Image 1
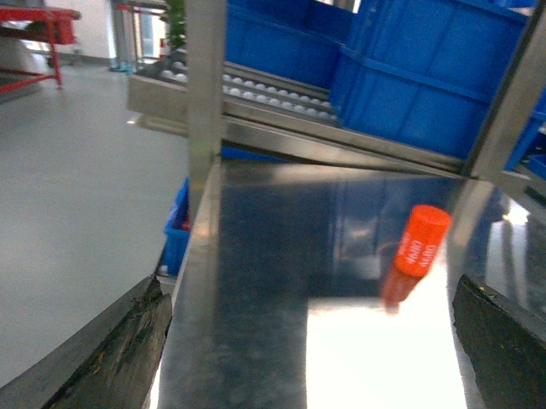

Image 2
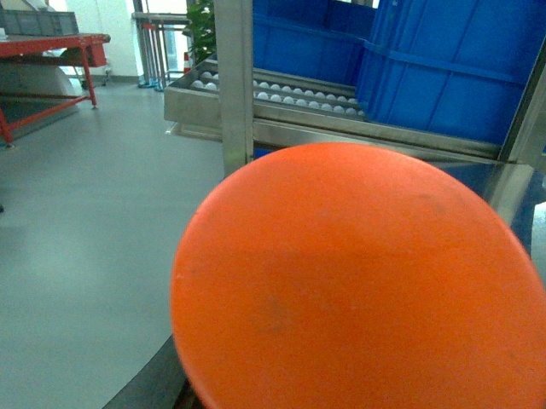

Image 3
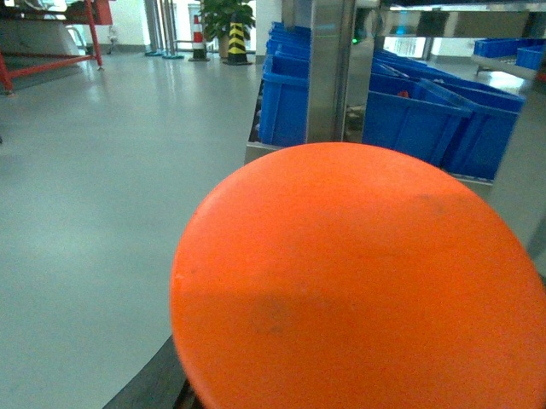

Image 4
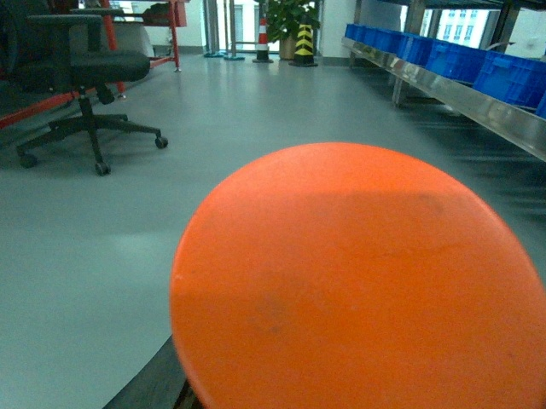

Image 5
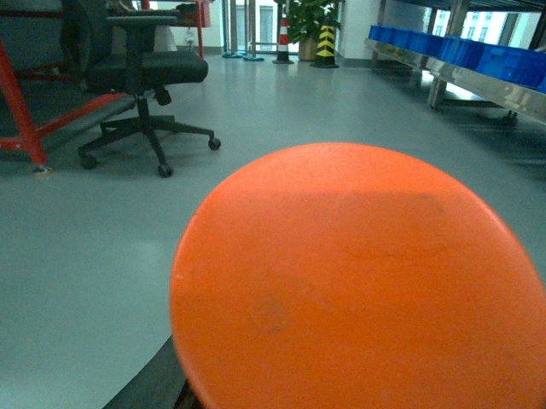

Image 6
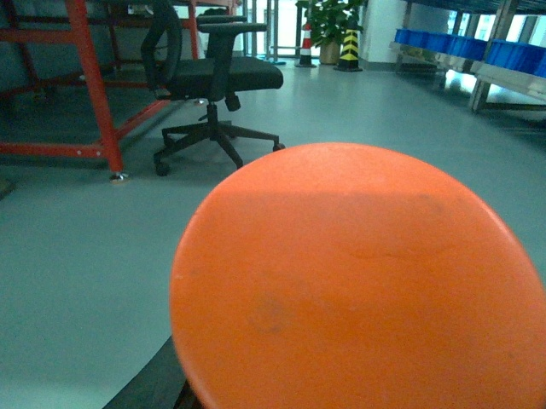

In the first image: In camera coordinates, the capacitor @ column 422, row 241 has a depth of 417 mm.
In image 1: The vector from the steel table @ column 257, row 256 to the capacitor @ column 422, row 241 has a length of 205 mm.
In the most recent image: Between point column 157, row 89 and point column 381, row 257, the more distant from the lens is point column 157, row 89.
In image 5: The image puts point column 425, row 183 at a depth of 82 mm.
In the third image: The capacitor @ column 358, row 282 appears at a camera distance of 64 mm.
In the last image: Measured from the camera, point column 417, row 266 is 70 mm away.
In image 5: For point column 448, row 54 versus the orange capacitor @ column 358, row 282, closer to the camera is the orange capacitor @ column 358, row 282.
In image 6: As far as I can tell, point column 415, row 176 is 83 mm from the camera.
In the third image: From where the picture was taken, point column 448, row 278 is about 65 mm away.
